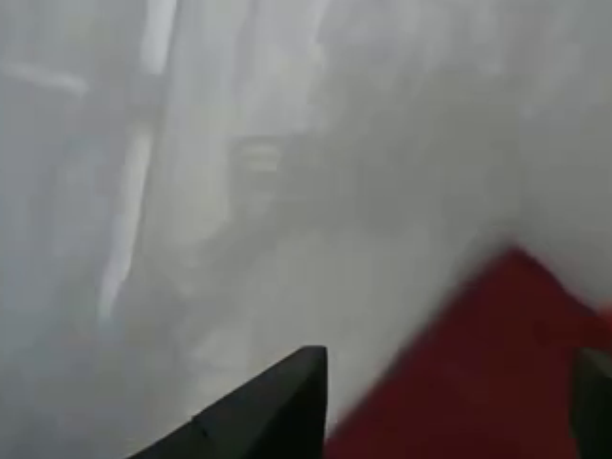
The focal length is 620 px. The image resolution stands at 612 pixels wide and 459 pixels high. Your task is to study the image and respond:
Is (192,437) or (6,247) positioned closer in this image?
(192,437)

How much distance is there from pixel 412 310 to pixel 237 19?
0.099 meters

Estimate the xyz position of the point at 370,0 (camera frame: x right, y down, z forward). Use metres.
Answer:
(0.018, -0.063, 0.174)

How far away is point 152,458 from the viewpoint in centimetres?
6.6

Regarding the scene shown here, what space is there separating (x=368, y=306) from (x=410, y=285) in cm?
1.5

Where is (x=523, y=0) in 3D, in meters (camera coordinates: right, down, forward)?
(0.061, -0.064, 0.170)

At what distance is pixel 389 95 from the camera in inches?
7.01

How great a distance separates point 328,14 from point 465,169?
0.192 ft

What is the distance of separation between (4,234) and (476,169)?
142 mm

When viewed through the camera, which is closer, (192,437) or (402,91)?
(192,437)

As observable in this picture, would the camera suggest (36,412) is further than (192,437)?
Yes

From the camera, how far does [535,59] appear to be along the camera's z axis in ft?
0.567

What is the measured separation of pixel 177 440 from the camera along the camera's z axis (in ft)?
0.230

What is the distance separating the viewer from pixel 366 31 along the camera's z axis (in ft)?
0.575

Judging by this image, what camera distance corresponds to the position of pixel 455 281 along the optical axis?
18.7cm

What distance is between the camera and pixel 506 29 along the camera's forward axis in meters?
0.172

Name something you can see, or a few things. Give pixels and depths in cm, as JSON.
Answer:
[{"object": "maroon garment", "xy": [491, 404], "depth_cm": 18.8}]

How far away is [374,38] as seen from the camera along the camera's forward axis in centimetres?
17.5
